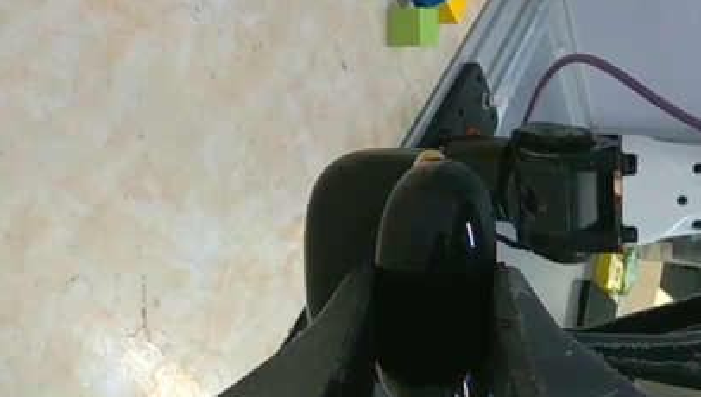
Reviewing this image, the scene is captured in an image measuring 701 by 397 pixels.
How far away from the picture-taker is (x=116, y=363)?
13.72 inches

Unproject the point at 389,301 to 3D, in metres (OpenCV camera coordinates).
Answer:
(0.007, 0.019, 0.137)

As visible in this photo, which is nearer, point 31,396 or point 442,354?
point 442,354

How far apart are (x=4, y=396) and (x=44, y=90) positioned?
120 millimetres

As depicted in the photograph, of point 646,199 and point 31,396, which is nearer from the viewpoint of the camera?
point 31,396

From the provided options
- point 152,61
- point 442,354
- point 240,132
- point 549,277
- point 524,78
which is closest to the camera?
point 442,354

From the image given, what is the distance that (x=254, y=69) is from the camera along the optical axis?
1.328ft

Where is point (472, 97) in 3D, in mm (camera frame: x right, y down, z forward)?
(99, -81, 595)

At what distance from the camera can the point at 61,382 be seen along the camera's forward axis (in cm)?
32.6

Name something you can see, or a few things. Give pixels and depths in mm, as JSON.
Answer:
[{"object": "charging case", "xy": [435, 296], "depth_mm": 135}]

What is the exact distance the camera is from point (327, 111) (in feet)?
1.506

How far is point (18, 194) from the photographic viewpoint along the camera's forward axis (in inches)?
11.92

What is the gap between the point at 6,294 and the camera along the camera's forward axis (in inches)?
11.93

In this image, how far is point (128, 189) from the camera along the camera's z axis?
345mm

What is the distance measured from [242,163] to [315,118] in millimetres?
66

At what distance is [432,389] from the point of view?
0.138 meters

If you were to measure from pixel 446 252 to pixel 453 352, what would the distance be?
1.9cm
